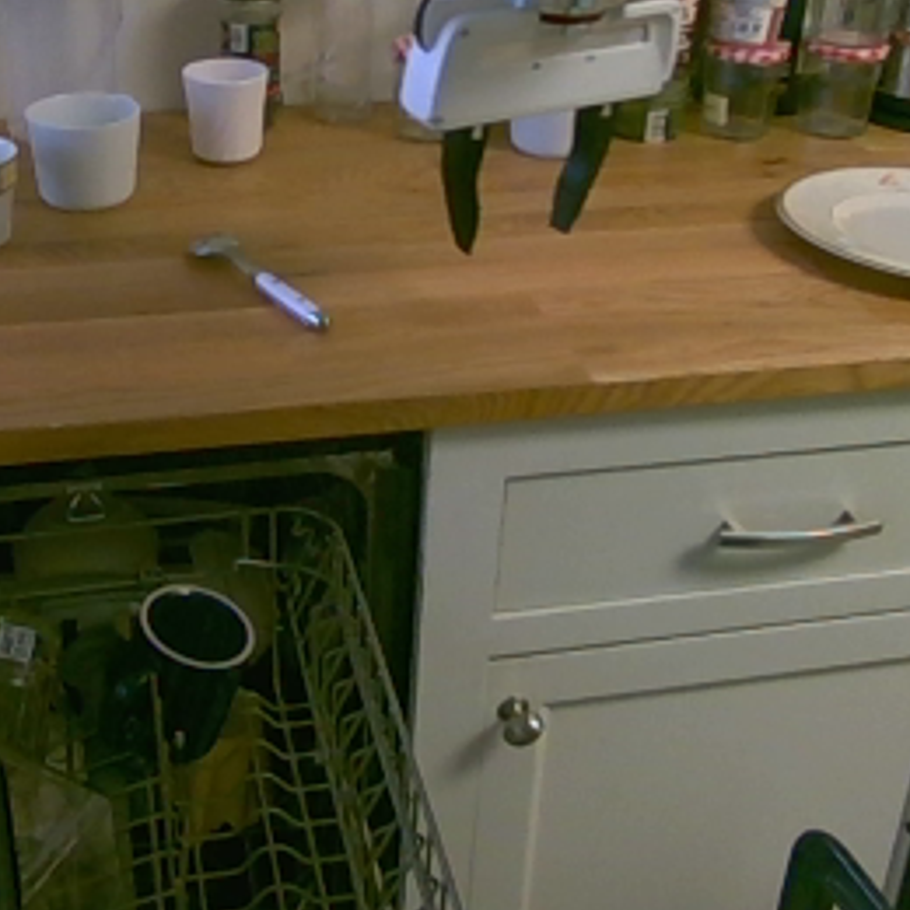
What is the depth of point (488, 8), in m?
0.842
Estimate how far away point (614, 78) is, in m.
0.914
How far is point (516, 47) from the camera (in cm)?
86.6
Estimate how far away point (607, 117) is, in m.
0.938
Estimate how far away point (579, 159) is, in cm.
94.7
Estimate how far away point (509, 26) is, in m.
0.852
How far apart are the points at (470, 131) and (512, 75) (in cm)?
4.3
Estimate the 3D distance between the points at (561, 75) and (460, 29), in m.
0.093
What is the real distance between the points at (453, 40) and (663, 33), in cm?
16.7
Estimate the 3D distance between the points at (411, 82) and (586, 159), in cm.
15.9
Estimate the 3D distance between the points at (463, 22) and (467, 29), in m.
0.005
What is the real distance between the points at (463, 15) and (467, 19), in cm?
0.3
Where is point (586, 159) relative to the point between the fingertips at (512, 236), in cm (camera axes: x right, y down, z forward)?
4.7, -5.2, -1.5
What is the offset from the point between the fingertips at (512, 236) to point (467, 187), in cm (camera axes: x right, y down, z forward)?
-3.9, -3.0, -5.6
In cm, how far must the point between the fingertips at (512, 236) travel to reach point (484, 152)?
8.6
